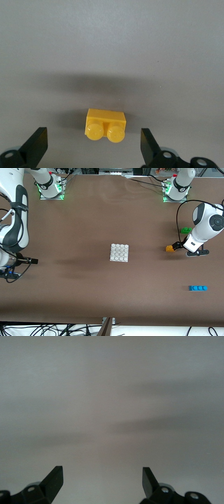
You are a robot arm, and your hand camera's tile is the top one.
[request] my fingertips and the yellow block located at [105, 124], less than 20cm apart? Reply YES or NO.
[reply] YES.
